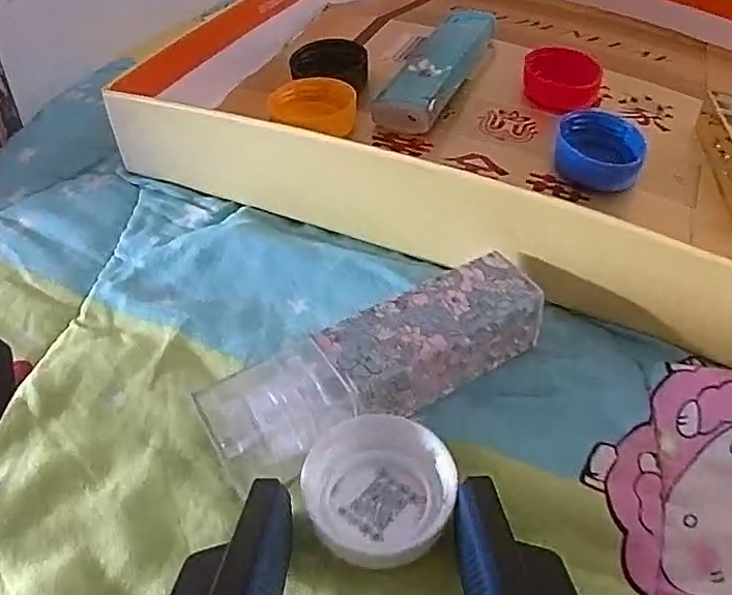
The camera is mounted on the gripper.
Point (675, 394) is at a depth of 14.0 cm.
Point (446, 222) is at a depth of 16.0 cm.
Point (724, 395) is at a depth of 13.5 cm.
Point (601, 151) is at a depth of 20.2 cm.
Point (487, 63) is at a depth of 24.6 cm.
